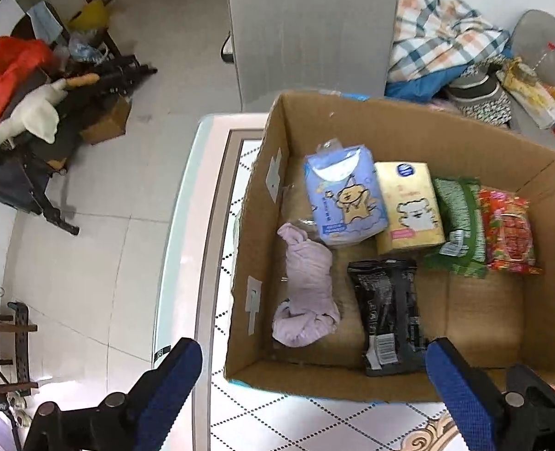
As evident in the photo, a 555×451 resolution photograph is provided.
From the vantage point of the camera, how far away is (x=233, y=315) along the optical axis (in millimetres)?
190

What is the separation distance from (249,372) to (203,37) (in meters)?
2.045

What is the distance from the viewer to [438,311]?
260 millimetres

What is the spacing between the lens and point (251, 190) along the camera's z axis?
22.2cm

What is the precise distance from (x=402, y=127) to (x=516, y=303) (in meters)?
0.254

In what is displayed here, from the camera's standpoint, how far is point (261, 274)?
263 mm

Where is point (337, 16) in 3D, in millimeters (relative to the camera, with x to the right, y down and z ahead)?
(116, -487, 507)

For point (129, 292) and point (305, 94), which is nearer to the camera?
point (305, 94)

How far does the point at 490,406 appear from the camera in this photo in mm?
51

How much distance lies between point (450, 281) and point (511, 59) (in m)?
0.969

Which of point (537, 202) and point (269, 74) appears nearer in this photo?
point (537, 202)

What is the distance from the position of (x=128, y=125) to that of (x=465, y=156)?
1.646 metres

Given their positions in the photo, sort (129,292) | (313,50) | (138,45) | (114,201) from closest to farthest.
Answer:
(313,50)
(129,292)
(114,201)
(138,45)

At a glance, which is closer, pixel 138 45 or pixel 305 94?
pixel 305 94

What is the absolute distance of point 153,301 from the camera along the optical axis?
106.6 cm

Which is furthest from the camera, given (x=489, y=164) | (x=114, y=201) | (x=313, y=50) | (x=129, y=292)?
(x=114, y=201)

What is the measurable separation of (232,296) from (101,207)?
1386 mm

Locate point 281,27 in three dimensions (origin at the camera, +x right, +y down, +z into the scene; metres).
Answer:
(-0.008, -0.476, 0.554)

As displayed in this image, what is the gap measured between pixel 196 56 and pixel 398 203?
1.764 m

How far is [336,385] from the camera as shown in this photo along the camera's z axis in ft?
0.612

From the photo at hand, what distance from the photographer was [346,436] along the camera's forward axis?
0.238 meters

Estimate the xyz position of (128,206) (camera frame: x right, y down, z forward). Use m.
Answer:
(-0.720, -0.107, 1.221)

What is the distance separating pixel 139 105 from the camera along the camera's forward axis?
1.435m
